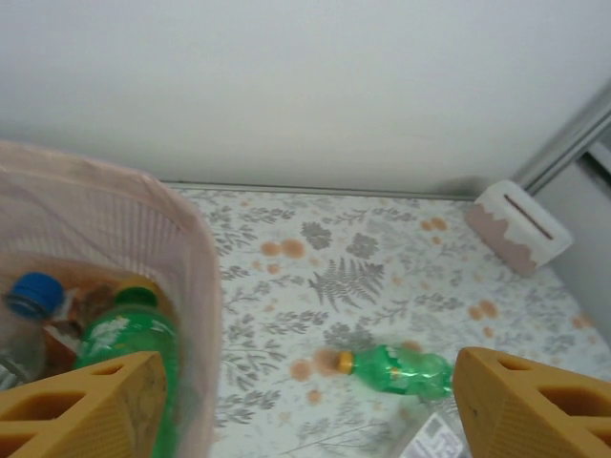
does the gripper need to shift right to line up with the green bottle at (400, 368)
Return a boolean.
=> true
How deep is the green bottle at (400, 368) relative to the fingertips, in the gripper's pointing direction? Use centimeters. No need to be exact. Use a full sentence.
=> Ignoring sideways offset, the green bottle at (400, 368) is ahead of the fingertips along the gripper's axis by 30 cm.
